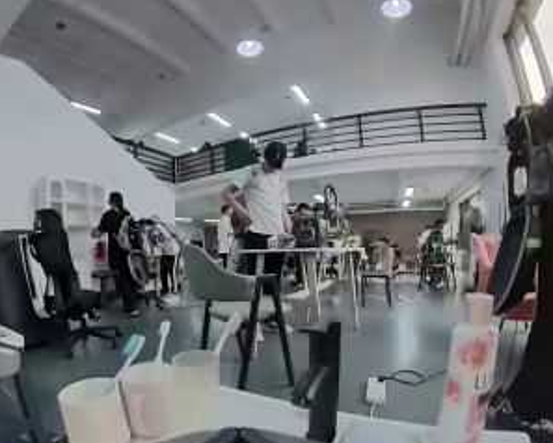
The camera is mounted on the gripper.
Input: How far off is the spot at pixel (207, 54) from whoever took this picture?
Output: Roughly 7.21 metres.
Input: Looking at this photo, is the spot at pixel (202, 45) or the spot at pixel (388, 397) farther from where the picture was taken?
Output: The spot at pixel (202, 45) is the more distant one.
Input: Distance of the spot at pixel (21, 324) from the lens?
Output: Close to 1.76 metres.
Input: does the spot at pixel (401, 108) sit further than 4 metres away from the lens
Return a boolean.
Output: True
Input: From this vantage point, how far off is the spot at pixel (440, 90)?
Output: Looks like 5.70 metres.
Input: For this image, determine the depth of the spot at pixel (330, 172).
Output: The camera is 6.44 metres from the spot at pixel (330, 172).
